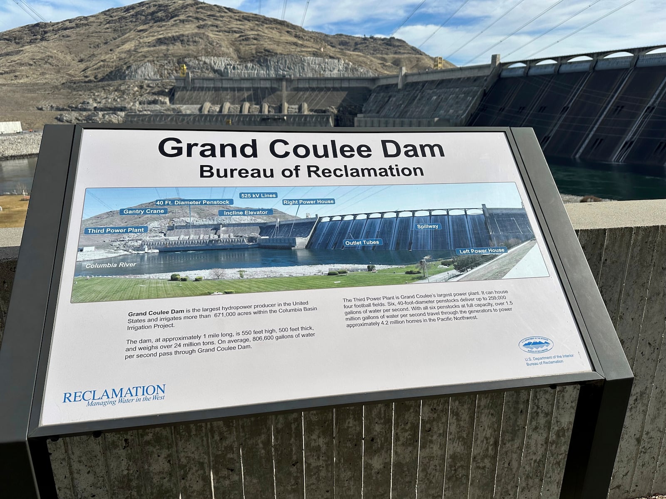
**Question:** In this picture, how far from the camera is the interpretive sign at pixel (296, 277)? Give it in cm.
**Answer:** About 104.7 centimeters from the camera.

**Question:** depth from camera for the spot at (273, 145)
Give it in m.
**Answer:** I'd estimate 1.150 meters.

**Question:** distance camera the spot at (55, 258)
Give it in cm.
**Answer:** The depth is 97.6 centimeters.

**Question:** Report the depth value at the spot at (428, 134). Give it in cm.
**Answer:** 122.2 centimeters.

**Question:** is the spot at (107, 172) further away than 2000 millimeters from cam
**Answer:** nope

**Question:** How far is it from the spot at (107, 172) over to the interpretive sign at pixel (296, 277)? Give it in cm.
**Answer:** Best guess: 37.7 centimeters.

